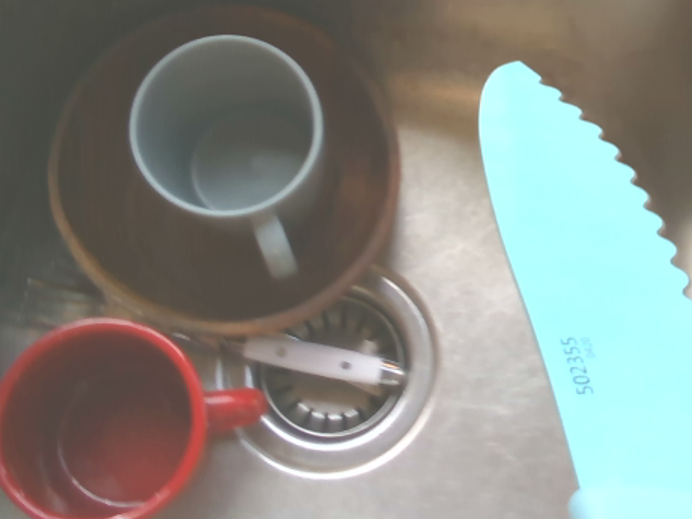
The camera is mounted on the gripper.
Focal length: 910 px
Give a pixel on the drain, and its distance along the optical axis in mm. (Use "none" if it's out of view.)
=> (x=322, y=400), 505 mm
How far does the brown bowl at (x=214, y=283) lie from the point of view of this shot? Measure in mm. Digits only. (Use "none" if it's out of view.)
=> 478
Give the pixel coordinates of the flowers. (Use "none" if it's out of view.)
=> none
